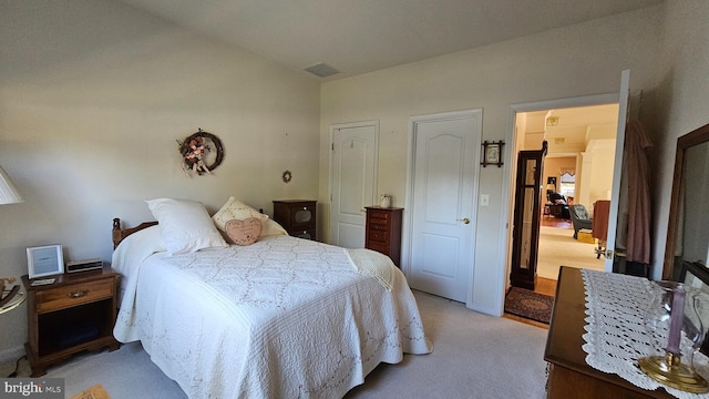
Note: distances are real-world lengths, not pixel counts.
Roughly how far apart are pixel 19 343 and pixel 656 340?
3650 millimetres

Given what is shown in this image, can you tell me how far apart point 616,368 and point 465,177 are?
2.52m

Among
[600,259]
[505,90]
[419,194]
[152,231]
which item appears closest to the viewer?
[152,231]

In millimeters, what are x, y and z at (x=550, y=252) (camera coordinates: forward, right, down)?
(6023, 3893, 1048)

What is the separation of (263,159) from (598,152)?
9240 millimetres

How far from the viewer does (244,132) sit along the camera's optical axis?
11.3 feet

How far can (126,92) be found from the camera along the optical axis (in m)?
2.55

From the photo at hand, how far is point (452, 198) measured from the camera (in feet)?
11.1

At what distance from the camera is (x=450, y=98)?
10.9 feet

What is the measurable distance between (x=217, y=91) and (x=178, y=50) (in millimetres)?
476

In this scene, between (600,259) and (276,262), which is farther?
(600,259)

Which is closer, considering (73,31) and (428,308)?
(73,31)

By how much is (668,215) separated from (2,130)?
4.17 m

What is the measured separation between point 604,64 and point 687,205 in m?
1.65

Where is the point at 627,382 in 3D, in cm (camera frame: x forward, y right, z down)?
(85, 77, 51)

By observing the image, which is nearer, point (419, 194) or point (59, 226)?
point (59, 226)

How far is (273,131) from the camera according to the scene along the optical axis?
3762mm

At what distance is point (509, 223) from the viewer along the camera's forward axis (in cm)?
314

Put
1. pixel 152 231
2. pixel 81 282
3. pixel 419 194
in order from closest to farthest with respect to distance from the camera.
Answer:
pixel 81 282 → pixel 152 231 → pixel 419 194

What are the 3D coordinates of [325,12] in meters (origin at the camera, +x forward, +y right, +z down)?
(2.54, -0.25, -1.56)

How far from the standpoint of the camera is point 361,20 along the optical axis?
2.64 meters

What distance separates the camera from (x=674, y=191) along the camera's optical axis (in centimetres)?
158

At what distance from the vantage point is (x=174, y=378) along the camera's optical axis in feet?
5.82
